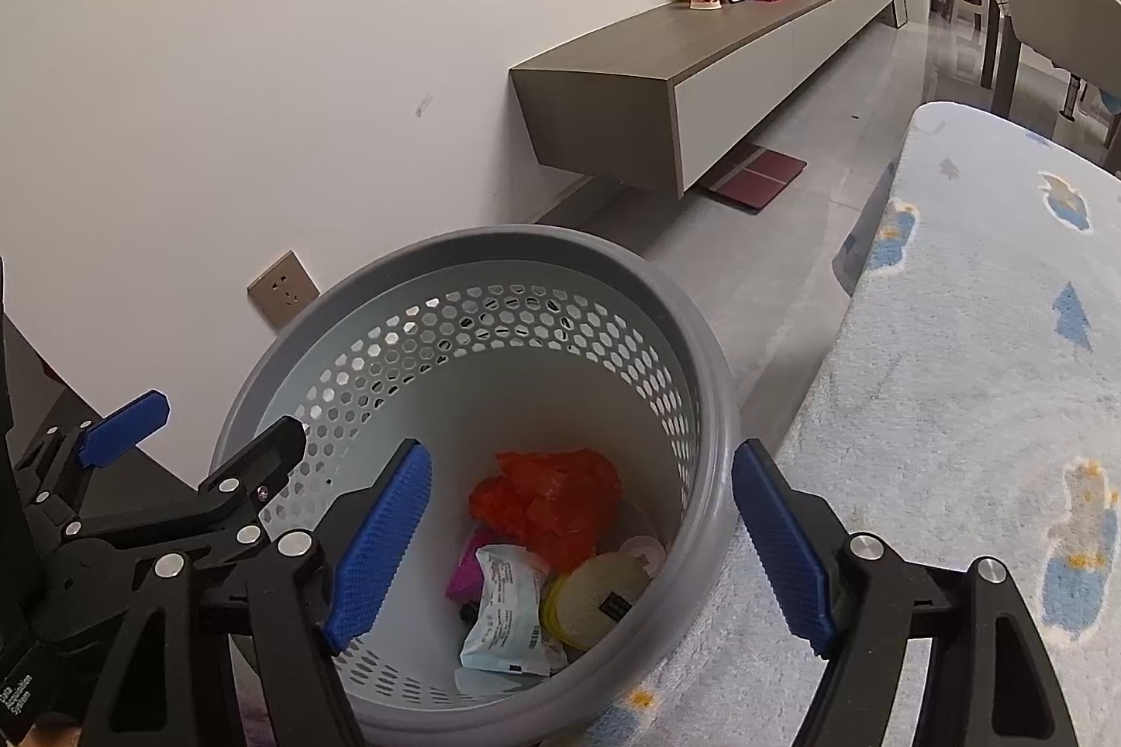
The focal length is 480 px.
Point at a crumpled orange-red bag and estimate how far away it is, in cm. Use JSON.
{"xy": [549, 497], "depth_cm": 33.6}
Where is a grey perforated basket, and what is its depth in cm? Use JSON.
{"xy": [502, 237], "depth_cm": 26.6}
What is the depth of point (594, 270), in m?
0.244
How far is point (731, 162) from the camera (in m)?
1.077
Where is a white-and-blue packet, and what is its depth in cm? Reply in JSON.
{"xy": [506, 621], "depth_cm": 29.2}
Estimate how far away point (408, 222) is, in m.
0.723
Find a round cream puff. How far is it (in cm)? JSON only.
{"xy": [599, 597], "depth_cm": 30.4}
